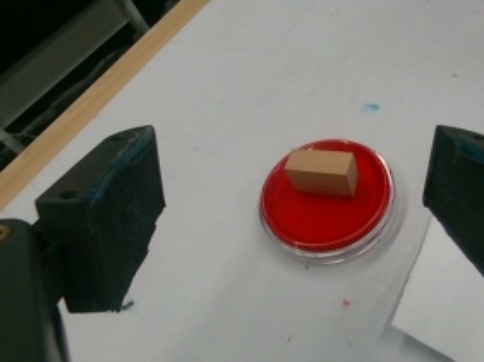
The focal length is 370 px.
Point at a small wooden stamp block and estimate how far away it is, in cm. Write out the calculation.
Pixel: (321, 172)
Edges: (283, 168), (357, 175)
Span in pixels = sqrt((357 - 283)^2 + (175 - 168)^2) = 74 px
Real span: about 3.9 cm
Depth = focal length * real span / span in pixels = 370 * 3.9 / 74 = 19.5 cm
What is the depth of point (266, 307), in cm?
19.9
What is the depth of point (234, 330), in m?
0.197
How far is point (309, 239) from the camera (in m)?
0.198
